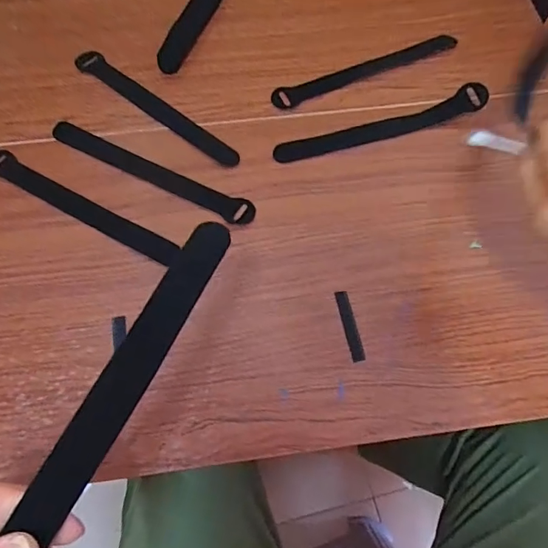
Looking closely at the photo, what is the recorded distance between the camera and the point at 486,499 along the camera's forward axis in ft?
1.378

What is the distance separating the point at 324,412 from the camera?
0.308 m

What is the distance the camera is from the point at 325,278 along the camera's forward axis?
1.140ft

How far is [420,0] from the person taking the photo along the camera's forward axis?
1.560ft

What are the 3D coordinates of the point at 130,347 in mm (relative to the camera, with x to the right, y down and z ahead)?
(-66, 34, 205)

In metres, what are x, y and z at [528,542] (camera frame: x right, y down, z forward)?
(0.220, 0.232, 0.385)

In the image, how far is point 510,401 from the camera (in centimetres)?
31.6

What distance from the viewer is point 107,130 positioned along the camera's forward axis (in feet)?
1.352

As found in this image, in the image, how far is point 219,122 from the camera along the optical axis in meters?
0.412

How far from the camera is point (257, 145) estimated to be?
0.402m

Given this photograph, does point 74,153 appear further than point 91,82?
No

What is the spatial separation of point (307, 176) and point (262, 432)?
0.217 metres

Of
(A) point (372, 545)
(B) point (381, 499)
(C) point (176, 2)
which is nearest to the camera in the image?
(C) point (176, 2)

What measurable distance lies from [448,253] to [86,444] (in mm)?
292

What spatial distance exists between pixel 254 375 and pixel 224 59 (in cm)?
31.1

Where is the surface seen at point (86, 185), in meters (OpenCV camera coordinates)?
(-0.160, -0.076, 0.381)

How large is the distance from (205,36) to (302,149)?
163 millimetres

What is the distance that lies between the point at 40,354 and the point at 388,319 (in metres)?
0.255

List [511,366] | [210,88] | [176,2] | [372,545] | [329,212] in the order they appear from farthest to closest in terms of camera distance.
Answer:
1. [372,545]
2. [176,2]
3. [210,88]
4. [329,212]
5. [511,366]

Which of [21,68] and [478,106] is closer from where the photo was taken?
[478,106]

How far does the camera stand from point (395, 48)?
1.500 ft

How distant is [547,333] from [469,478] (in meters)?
0.194

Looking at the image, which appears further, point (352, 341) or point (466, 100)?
point (466, 100)
